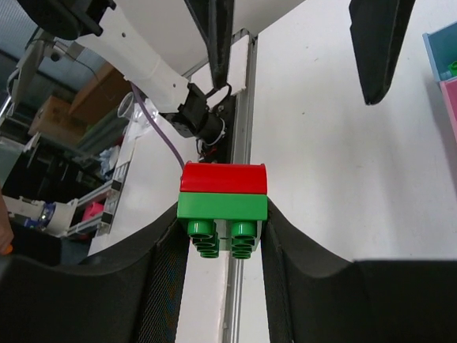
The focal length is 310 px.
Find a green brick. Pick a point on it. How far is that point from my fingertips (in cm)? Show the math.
Where the fingertips would meet: at (226, 202), depth: about 14.9 cm
Green brick: at (196, 206), depth: about 11.0 cm
Forward = object depth - fingertip depth = 11.0 - 14.9 = -3.9 cm
Right of the fingertips: about -0.9 cm
Down from the fingertips: about -0.3 cm
Total distance = sqrt(forward^2 + right^2 + down^2) = sqrt((-3.9)^2 + (-0.9)^2 + (-0.3)^2) = 4.0 cm
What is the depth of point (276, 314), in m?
0.081
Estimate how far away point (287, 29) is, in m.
0.689
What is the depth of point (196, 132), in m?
0.623
